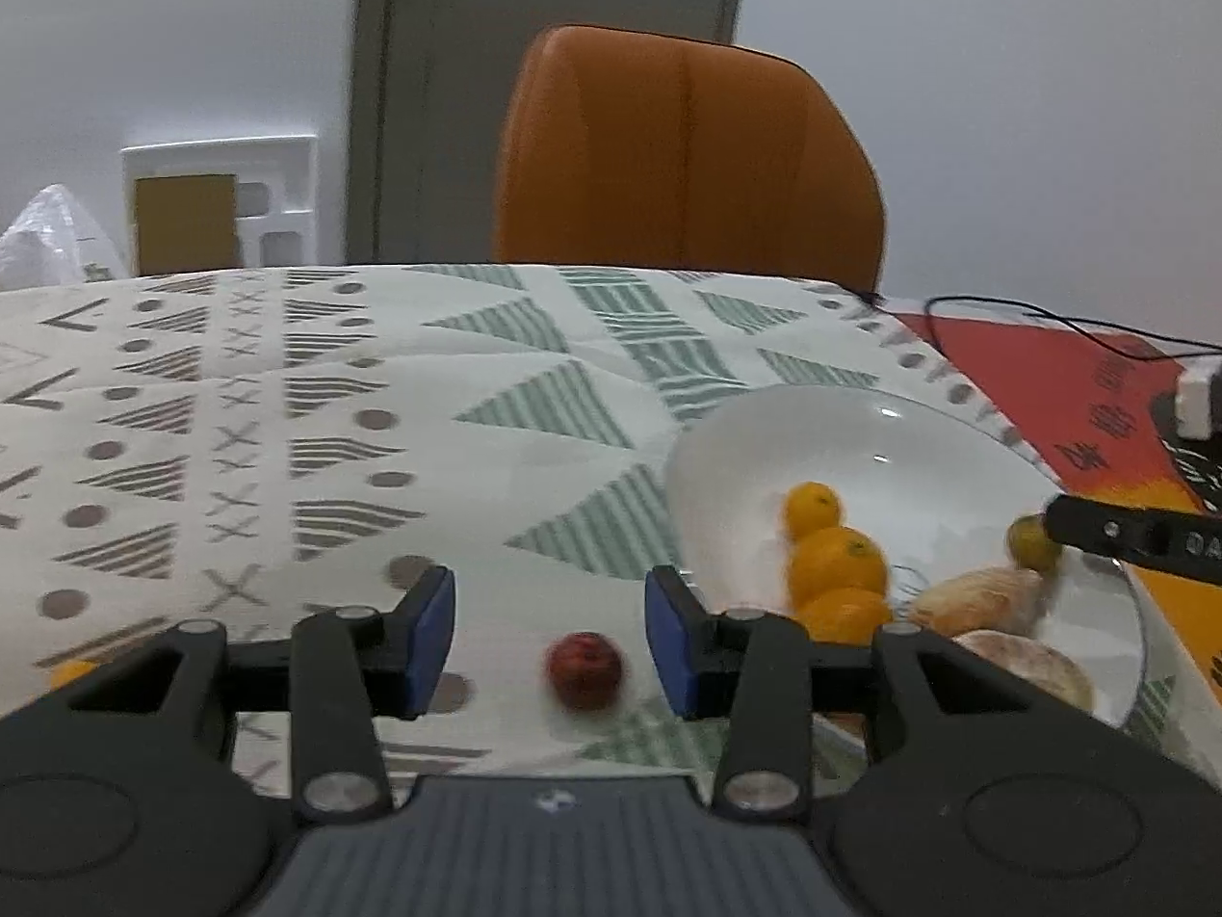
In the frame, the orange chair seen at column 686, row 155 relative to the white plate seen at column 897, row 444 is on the left.
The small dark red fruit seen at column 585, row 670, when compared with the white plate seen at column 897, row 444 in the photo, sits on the left.
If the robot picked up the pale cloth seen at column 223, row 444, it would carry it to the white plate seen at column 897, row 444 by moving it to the right in the frame.
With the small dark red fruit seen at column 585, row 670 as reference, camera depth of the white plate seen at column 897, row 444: farther.
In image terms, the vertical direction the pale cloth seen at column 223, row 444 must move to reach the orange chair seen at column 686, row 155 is up.
